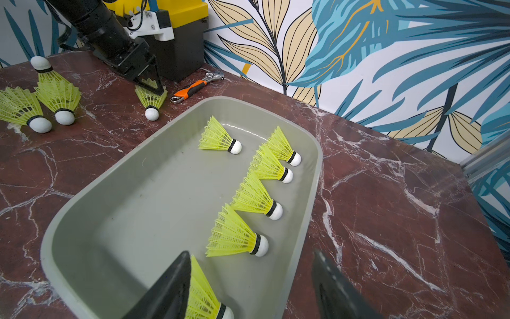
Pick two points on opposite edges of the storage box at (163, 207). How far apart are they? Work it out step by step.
Actual size ≈ 29.9 cm
Endpoints: (61, 207), (312, 207)
Size in the image = 312 − 61 = 251 px
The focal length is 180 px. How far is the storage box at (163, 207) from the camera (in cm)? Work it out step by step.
Distance = focal length × actual size ÷ size in the image = 180 × 29.9 ÷ 251 = 21.4 cm
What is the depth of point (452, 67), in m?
0.399
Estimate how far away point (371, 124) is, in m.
0.534
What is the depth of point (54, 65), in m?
0.473
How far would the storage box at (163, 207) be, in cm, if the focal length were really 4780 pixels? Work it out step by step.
Distance = focal length × actual size ÷ size in the image = 4780 × 29.9 ÷ 251 = 569.4 cm
